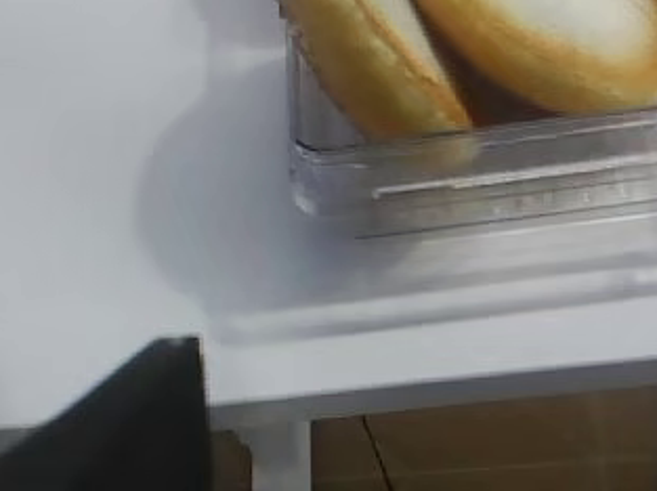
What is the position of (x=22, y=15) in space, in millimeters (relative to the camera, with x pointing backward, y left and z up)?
(-386, 111, 84)

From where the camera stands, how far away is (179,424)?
0.112 m

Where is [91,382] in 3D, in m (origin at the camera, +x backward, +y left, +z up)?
(-0.301, 0.066, -0.039)

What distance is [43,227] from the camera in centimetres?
33.3

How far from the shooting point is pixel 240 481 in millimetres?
1184

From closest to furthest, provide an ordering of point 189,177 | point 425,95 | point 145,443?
point 145,443 < point 425,95 < point 189,177

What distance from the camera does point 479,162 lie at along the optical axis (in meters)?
0.270

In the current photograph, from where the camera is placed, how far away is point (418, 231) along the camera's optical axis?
12.09 inches

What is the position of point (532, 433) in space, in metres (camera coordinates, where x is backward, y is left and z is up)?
(-1.159, -0.231, -0.213)

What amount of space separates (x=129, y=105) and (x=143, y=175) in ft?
0.101

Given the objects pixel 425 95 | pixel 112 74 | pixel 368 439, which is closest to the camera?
pixel 425 95

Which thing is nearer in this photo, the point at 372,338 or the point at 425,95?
the point at 425,95

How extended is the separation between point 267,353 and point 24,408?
0.069 metres

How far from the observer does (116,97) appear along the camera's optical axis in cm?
35.8

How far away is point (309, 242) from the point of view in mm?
314

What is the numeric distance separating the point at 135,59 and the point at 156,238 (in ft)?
0.252

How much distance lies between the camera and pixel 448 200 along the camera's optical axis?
0.284 m

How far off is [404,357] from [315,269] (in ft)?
0.132

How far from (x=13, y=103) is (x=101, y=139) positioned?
0.124 ft

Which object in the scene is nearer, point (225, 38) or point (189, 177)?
point (189, 177)

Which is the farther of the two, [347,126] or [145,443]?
[347,126]

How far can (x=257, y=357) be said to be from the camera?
11.68 inches

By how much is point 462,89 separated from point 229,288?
9.2 cm
